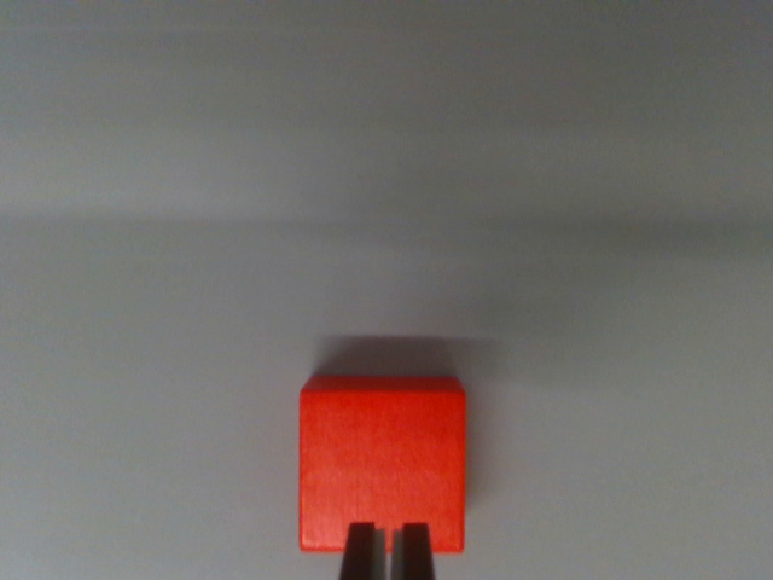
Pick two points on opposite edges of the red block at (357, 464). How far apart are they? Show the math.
Physical size: about 4.4 cm
Opposite edges: (300, 464), (464, 464)
Size in pixels = 464 - 300 = 164 px
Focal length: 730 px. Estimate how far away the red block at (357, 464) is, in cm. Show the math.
Depth = focal length * physical size / size in pixels = 730 * 4.4 / 164 = 19.6 cm
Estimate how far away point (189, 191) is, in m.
0.209
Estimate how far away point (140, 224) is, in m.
0.210
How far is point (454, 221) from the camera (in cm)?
21.0
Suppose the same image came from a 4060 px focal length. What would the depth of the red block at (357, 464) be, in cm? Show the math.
Depth = focal length * physical size / size in pixels = 4060 * 4.4 / 164 = 108.9 cm
